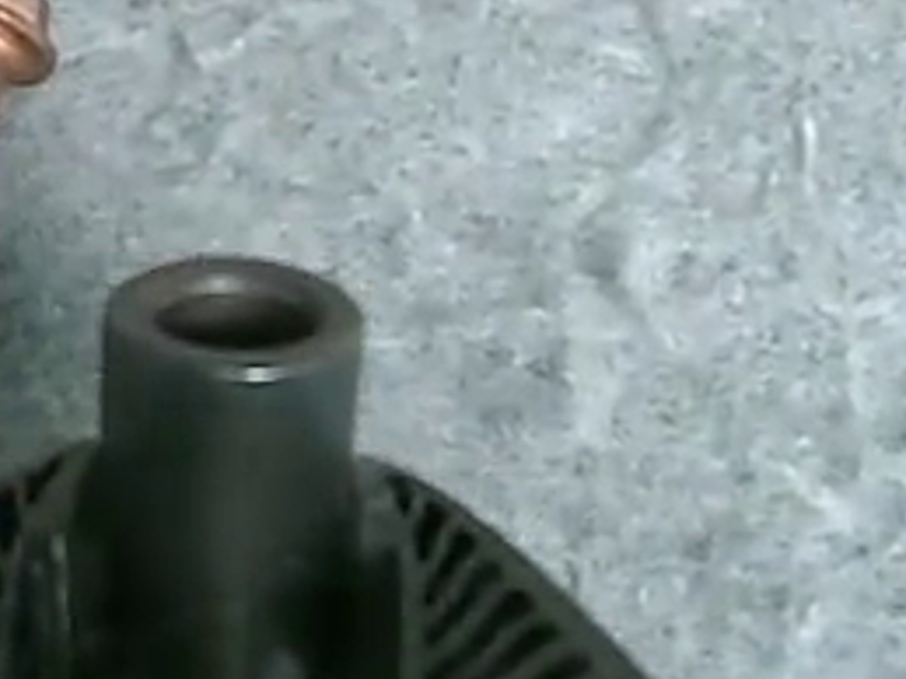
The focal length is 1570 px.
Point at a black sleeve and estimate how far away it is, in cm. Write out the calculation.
Location: (229, 386)
Edge pixels: (71, 521), (362, 521)
Span in the image = 362 - 71 = 291 px
Actual span ≈ 2.2 cm
Depth = focal length × actual span / span in the image = 1570 × 2.2 / 291 = 11.9 cm
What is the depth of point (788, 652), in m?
0.189
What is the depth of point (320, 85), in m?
0.228
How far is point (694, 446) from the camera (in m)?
0.202
